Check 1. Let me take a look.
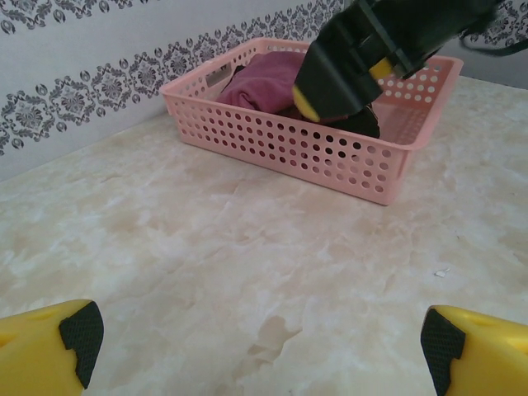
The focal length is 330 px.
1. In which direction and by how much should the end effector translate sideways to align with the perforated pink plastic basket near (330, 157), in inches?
right 2.9 inches
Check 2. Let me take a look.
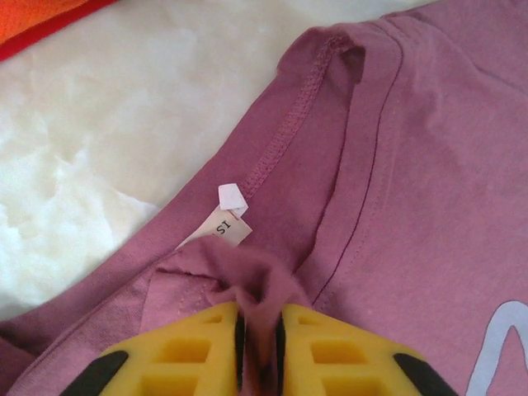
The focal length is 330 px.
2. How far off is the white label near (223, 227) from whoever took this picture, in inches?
approx. 5.2 inches
